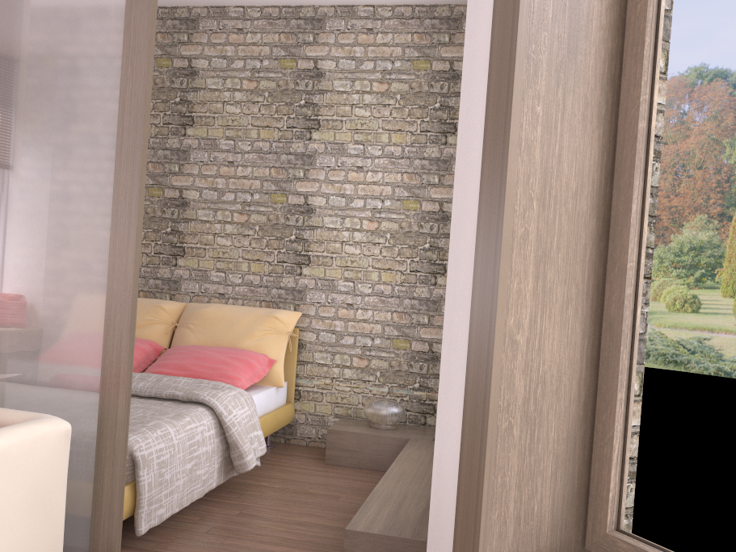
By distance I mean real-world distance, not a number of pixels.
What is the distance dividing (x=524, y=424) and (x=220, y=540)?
1.90 meters

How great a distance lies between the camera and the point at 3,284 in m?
2.57

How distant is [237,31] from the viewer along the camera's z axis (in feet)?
17.8

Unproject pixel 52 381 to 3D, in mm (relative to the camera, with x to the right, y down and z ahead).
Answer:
(-1111, 372, 2524)

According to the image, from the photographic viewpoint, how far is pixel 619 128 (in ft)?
6.89

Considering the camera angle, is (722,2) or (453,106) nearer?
(722,2)

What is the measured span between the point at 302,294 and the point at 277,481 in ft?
4.86

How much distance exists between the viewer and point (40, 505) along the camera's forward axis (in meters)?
2.17

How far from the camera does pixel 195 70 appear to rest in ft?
18.0

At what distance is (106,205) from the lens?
2493 millimetres

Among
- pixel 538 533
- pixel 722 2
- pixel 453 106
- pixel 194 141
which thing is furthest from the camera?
pixel 194 141

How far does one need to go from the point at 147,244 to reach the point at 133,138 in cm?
323

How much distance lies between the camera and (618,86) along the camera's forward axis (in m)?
2.13

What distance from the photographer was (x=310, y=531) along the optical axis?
3506 mm

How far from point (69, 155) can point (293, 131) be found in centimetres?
291

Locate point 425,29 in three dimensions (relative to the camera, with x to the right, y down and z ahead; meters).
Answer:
(0.41, -1.76, 5.13)

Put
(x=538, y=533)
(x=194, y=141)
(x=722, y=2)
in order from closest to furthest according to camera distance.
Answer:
1. (x=722, y=2)
2. (x=538, y=533)
3. (x=194, y=141)

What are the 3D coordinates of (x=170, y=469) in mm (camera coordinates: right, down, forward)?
(-912, 892, 3290)

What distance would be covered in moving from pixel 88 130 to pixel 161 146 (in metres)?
3.13

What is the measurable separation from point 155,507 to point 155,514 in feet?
0.12

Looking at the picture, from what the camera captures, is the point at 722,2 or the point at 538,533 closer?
the point at 722,2

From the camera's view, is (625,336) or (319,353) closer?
(625,336)

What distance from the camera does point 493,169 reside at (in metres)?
2.00
